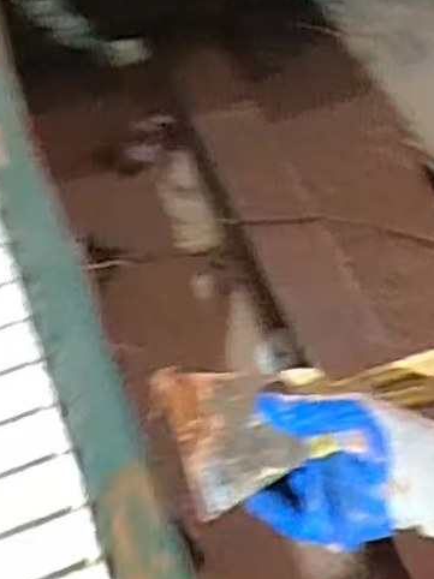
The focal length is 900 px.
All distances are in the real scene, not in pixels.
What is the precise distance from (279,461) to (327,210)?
1.13 metres

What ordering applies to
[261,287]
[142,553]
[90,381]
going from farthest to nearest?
[261,287], [90,381], [142,553]

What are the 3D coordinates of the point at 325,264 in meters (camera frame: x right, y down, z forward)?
(0.200, -0.045, 1.656)

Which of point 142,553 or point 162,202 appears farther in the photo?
point 162,202

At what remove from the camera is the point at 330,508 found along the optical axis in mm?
549

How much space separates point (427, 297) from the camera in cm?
166.9

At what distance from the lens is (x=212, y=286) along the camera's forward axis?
5.480ft

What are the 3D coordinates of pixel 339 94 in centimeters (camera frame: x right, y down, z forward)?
(26.1, -41.6, 190.3)

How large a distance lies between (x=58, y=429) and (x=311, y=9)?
1.52 m

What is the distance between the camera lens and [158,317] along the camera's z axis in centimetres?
168.9

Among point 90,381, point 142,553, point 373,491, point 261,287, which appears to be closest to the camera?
point 373,491

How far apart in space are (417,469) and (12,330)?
0.36 metres

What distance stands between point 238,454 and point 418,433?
0.11m

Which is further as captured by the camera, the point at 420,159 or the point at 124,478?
the point at 420,159

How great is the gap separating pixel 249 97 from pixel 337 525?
1533 mm

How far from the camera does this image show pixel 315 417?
1.862 feet

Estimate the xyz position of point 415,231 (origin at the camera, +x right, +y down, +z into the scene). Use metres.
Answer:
(0.373, -0.109, 1.680)

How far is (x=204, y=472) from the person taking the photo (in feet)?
1.86

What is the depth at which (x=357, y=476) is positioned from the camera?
0.54 m

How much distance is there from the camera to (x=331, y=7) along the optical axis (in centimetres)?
195.9

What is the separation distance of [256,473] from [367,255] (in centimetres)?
114.3

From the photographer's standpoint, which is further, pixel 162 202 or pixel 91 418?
pixel 162 202

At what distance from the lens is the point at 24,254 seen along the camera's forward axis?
0.77 meters
